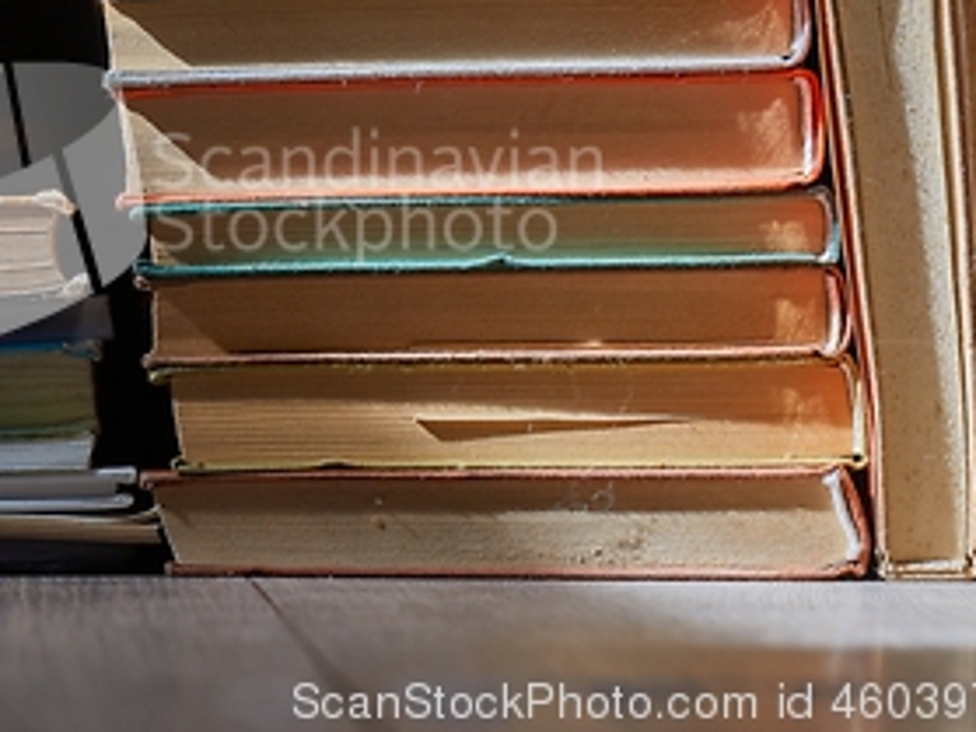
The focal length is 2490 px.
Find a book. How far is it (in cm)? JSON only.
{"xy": [512, 523], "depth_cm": 46.4}
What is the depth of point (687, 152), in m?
0.460
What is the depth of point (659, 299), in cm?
46.2
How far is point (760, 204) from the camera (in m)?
0.458
